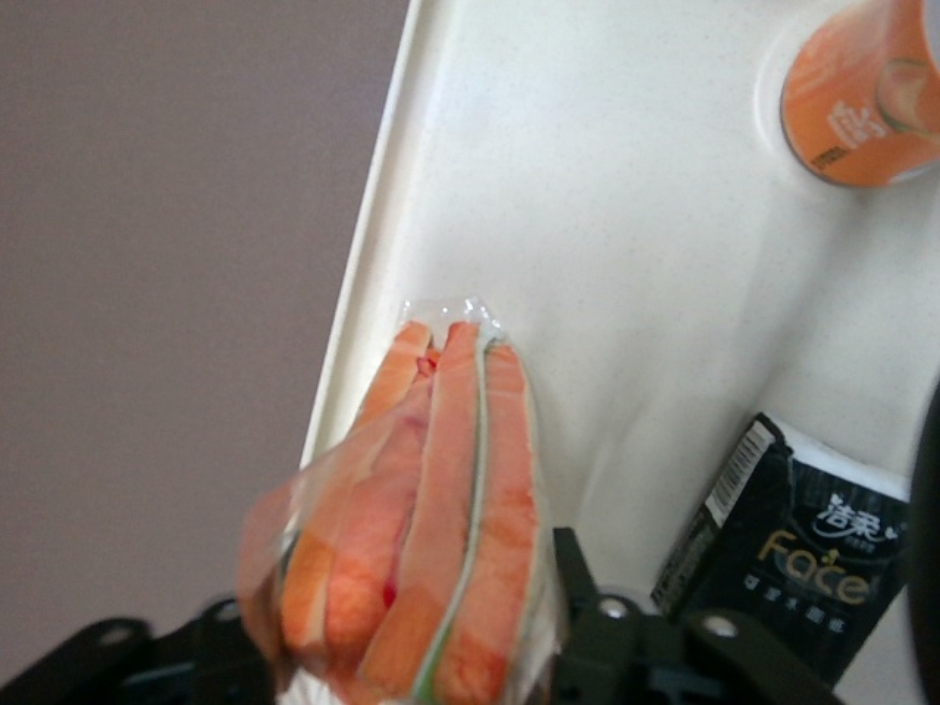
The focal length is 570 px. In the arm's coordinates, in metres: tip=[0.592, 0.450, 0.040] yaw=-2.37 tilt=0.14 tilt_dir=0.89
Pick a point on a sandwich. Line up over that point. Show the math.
Sandwich: at (419, 529)
Going straight down, the gripper lands at: (466, 488)
Gap right in the image ≈ 0.005 m (measured parallel to the ground, though from here the point appears left of the landing spot)
Gap up in the image ≈ 0.025 m (measured parallel to the ground, though from here the point appears below the landing spot)
Image right, in the arm's axes = (cos(yaw), sin(yaw)) = (cos(-2.37), sin(-2.37)) = (-0.717, -0.697)
Image up, in the arm's axes = (-sin(yaw), cos(yaw)) = (0.697, -0.717)
Move = gap right × image right + gap up × image up = 0.005 × (-0.717, -0.697) + 0.025 × (0.697, -0.717) = (0.014, -0.021) m
Target = tip + move = (0.592, 0.450) + (0.014, -0.021) = (0.606, 0.429) m
Distance to move = √(0.014² + (-0.021)²) = 0.025 m
Lined up before moving (within 0.02 m)? 0.025 ≥ 0.02, so no
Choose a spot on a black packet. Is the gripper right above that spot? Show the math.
Black packet: at (793, 545)
Going straight down, the gripper lands at: (466, 488)
Gap right in the image ≈ 0.097 m
Gap up in the image ≈ -0.002 m
Image right, in the arm's axes = (cos(yaw), sin(yaw)) = (cos(-2.37), sin(-2.37)) = (-0.717, -0.697)
Image up, in the arm's axes = (-sin(yaw), cos(yaw)) = (0.697, -0.717)
Move = gap right × image right + gap up × image up = 0.097 × (-0.717, -0.697) + (-0.002) × (0.697, -0.717) = (-0.071, -0.066) m
Target = tip + move = (0.592, 0.450) + (-0.071, -0.066) = (0.521, 0.384) m
Distance to move = √((-0.071)² + (-0.066)²) = 0.097 m
Lined up (within 0.02 m)? 0.097 ≥ 0.02, so no
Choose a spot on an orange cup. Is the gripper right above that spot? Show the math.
Orange cup: at (865, 88)
Going straight down, the gripper lands at: (466, 488)
Gap right in the image ≈ 0.101 m
Gap up in the image ≈ 0.114 m
Image right, in the arm's axes = (cos(yaw), sin(yaw)) = (cos(-2.37), sin(-2.37)) = (-0.717, -0.697)
Image up, in the arm's axes = (-sin(yaw), cos(yaw)) = (0.697, -0.717)
Move = gap right × image right + gap up × image up = 0.101 × (-0.717, -0.697) + 0.114 × (0.697, -0.717) = (0.007, -0.152) m
Target = tip + move = (0.592, 0.450) + (0.007, -0.152) = (0.599, 0.298) m
Distance to move = √(0.007² + (-0.152)²) = 0.152 m
Lined up (within 0.02 m)? 0.152 ≥ 0.02, so no
